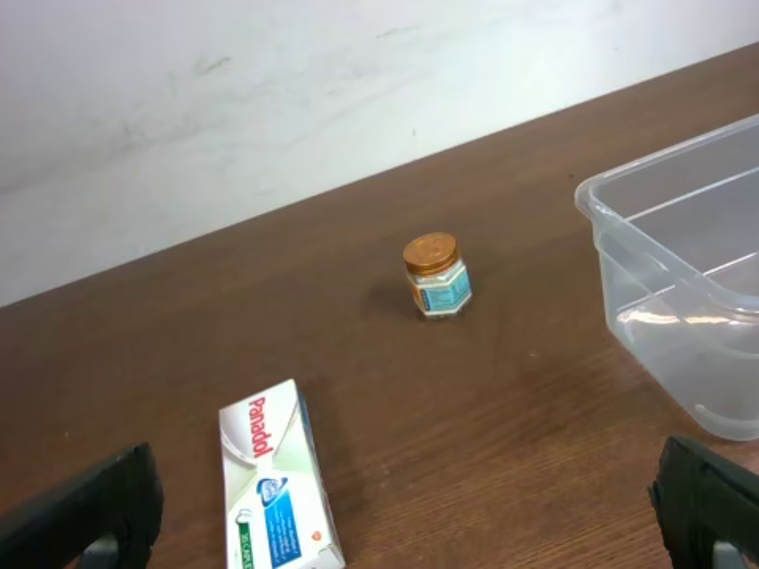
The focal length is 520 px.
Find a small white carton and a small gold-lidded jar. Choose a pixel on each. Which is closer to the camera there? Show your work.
Small white carton: pixel (279, 522), depth ≈ 24.8 cm
Small gold-lidded jar: pixel (437, 271), depth ≈ 36.1 cm
Depths: 24.8 < 36.1
Closer: small white carton
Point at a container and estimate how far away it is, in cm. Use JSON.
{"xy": [756, 222], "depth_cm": 32.9}
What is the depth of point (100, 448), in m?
0.36
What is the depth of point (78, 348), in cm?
47.9
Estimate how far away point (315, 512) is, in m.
0.25
